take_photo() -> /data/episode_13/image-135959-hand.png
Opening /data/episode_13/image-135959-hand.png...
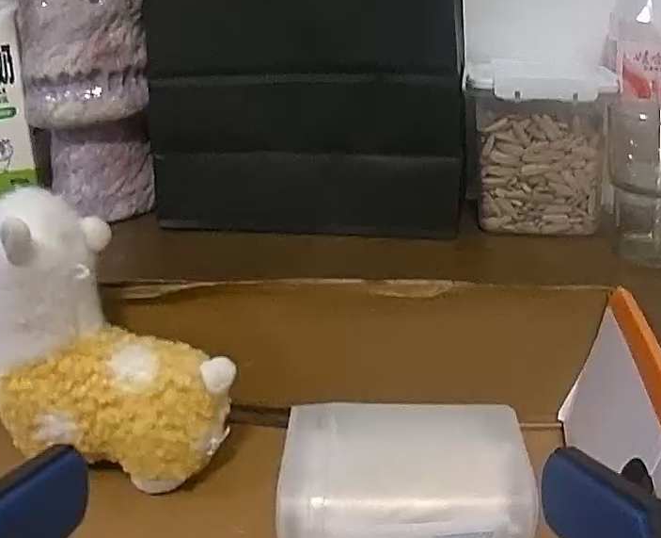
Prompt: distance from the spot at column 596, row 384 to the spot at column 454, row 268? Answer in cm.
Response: Around 22.6 cm

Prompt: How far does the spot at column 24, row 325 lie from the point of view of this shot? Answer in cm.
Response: Around 25.7 cm

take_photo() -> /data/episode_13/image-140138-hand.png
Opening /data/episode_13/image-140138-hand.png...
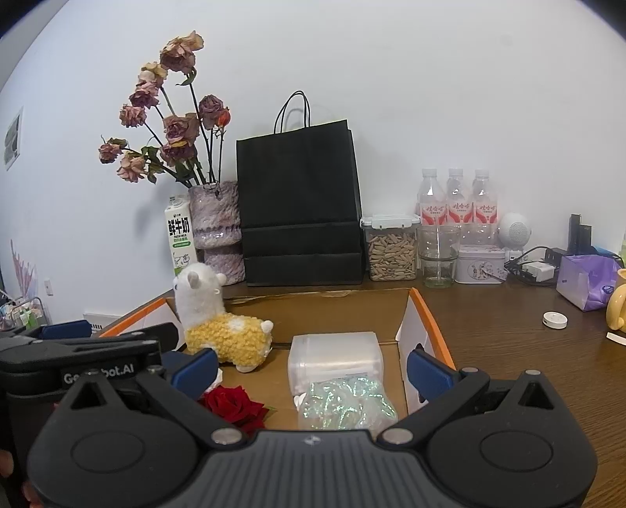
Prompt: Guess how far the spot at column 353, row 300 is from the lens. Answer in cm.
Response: Around 32.8 cm

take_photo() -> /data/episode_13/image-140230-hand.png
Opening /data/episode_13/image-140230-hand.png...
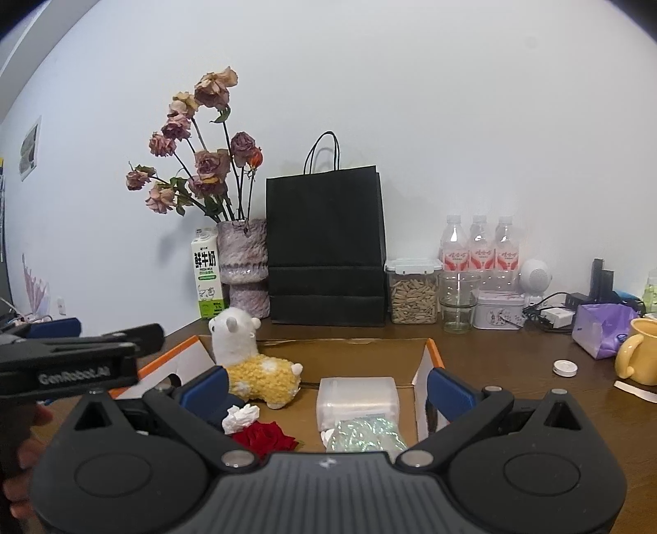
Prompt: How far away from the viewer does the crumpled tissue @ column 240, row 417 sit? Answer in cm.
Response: Around 27.0 cm

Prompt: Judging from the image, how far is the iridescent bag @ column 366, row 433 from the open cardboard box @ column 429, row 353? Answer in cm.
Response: Around 14.5 cm

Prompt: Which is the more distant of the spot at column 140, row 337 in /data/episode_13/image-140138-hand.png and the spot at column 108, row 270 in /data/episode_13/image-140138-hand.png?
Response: The spot at column 108, row 270 in /data/episode_13/image-140138-hand.png

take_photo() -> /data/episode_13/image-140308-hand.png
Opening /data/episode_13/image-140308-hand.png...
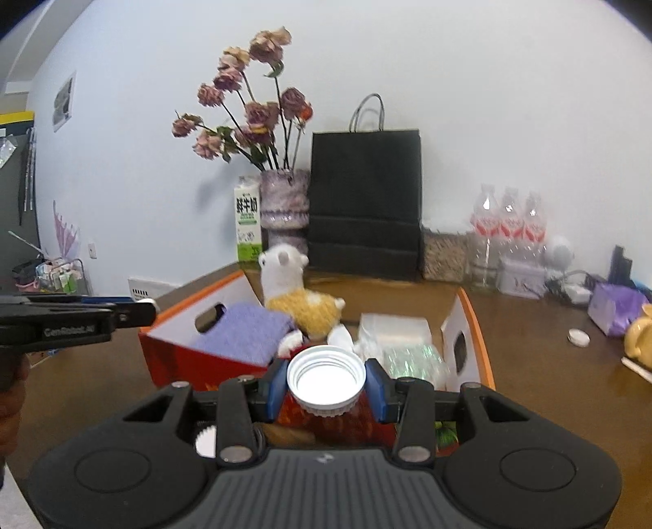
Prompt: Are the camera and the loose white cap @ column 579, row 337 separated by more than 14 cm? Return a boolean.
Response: True

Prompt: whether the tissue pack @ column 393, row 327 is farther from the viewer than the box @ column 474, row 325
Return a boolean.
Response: True

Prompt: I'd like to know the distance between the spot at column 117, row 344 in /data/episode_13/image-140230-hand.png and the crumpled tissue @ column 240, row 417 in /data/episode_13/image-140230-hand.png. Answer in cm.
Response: Around 16.8 cm

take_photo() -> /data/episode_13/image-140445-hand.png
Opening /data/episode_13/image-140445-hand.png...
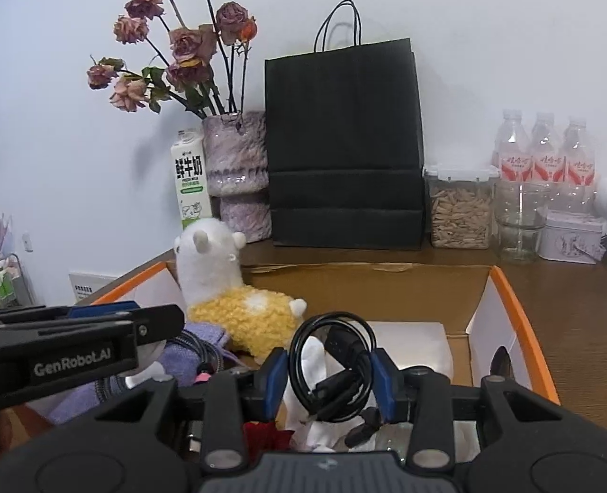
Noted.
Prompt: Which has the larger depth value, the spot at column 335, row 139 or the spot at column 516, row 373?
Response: The spot at column 335, row 139

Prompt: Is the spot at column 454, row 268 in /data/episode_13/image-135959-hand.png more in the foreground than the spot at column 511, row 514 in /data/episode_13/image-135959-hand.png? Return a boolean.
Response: False

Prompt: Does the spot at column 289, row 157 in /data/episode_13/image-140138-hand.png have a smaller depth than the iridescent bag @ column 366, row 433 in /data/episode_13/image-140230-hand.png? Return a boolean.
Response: False

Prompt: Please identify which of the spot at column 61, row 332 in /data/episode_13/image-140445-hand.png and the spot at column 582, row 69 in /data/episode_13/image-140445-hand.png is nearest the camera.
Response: The spot at column 61, row 332 in /data/episode_13/image-140445-hand.png

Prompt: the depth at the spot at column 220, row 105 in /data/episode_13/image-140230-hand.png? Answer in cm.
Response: Around 46.2 cm

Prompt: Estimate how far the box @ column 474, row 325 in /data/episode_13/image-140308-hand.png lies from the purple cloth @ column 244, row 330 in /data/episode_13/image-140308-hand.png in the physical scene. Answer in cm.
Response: Around 25.1 cm

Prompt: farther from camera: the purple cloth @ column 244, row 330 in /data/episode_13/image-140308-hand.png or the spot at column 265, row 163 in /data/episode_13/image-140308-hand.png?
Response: The spot at column 265, row 163 in /data/episode_13/image-140308-hand.png

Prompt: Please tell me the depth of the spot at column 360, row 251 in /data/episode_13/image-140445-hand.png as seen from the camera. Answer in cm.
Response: Around 55.1 cm

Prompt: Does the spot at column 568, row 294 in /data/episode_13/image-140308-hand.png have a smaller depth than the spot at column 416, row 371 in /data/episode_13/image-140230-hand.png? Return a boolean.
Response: False

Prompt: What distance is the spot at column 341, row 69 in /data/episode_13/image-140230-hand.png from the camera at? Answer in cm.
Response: Around 61.7 cm

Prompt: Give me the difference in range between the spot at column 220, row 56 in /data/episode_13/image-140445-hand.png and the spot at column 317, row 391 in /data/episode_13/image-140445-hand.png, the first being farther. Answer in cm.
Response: Around 41.6 cm

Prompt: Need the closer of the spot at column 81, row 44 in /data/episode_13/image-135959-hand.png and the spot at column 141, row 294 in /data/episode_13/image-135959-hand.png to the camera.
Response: The spot at column 141, row 294 in /data/episode_13/image-135959-hand.png

